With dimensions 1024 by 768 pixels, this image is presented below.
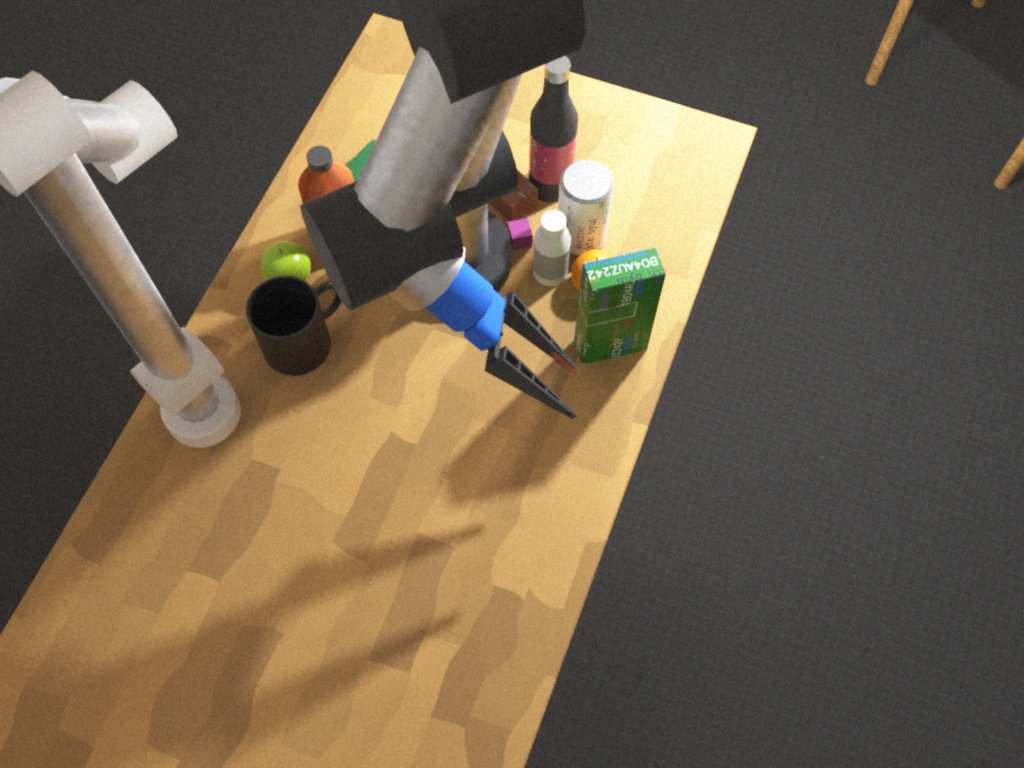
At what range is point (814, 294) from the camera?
7.336 ft

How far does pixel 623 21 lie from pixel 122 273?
185.8 centimetres

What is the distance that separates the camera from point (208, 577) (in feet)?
3.98

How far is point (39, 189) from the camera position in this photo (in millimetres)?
873

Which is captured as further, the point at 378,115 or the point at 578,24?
the point at 378,115

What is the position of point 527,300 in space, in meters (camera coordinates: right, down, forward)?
(0.020, -0.107, 1.373)

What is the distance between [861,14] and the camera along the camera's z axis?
2580 millimetres

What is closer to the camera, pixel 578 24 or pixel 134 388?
pixel 578 24

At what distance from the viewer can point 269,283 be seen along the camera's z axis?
1.28 meters

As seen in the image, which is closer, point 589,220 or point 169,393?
point 169,393

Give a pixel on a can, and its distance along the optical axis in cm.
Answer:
(586, 204), 129.7 cm

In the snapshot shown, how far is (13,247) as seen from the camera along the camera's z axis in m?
2.28

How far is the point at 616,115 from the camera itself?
150.6cm

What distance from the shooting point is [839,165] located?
2.38 meters

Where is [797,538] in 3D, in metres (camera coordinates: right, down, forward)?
(0.533, 0.288, 2.003)

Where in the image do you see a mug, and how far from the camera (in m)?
[289,315], 1.352 m

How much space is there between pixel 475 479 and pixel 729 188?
0.54 m

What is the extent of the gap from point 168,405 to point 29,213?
1391 mm

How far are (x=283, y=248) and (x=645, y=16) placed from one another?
5.084 ft
